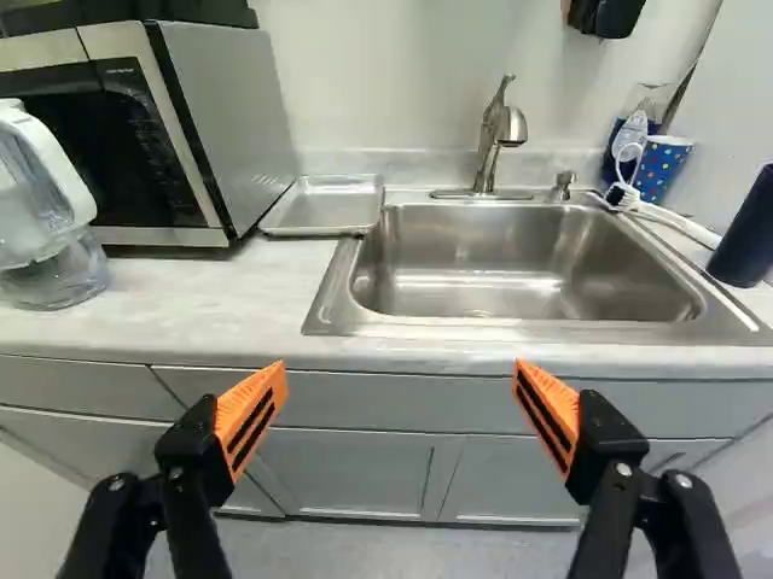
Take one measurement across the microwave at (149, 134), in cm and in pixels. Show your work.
Physical size ≈ 31.3 cm
Edge pixels: (149, 21), (149, 245)
Size in pixels = 245 - 21 = 224 px
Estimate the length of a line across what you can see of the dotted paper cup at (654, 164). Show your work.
Physical size ≈ 8.3 cm
Edge pixels: (641, 158), (677, 176)
Size in pixels = √((677 - 641)² + (176 - 158)²) = 40 px
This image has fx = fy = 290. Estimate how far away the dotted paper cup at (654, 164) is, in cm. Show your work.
Depth = focal length · physical size / size in pixels = 290 · 8.3 / 40 = 60.2 cm
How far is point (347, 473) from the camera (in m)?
0.556
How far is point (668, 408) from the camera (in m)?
0.383
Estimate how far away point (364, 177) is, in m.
0.776
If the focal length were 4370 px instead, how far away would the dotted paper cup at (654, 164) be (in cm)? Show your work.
Depth = focal length · physical size / size in pixels = 4370 · 8.3 / 40 = 906.8 cm
